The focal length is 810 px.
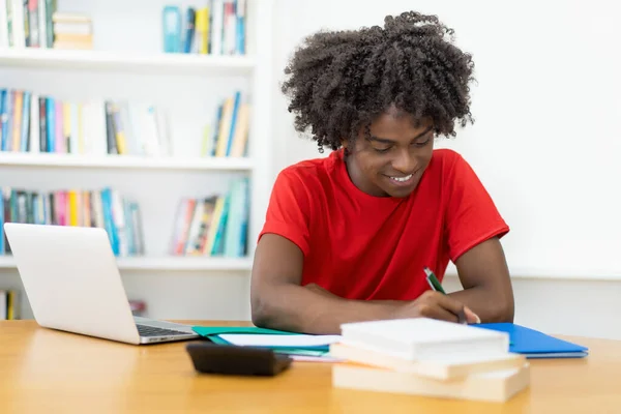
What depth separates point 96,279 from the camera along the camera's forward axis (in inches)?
53.0

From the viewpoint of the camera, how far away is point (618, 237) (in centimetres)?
261

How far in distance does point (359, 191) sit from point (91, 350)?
0.83m

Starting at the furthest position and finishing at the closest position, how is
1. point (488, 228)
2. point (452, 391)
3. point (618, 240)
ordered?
point (618, 240) → point (488, 228) → point (452, 391)

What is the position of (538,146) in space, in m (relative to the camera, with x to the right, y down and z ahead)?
(0.74, -0.20, 2.64)

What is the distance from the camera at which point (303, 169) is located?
1933 mm

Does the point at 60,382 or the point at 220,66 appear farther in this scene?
the point at 220,66

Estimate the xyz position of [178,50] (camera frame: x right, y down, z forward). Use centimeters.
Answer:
(-46, -55, 282)

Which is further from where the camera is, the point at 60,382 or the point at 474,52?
the point at 474,52

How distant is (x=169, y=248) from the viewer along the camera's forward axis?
298cm

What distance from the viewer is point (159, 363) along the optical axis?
3.85 feet

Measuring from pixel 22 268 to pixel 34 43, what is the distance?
143cm

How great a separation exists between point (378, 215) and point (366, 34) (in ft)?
1.38

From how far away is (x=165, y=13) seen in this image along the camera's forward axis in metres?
2.80

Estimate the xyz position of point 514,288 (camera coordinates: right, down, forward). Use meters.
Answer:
(0.68, 0.27, 2.70)

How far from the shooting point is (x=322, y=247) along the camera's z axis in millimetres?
1907

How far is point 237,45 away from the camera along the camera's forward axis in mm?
2818

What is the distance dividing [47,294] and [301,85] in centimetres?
76

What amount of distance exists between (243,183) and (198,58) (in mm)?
458

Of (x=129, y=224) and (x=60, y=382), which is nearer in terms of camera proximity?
(x=60, y=382)

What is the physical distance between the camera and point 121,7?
117 inches

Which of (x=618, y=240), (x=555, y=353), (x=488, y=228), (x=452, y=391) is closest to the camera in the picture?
(x=452, y=391)

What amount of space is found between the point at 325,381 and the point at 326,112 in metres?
0.90
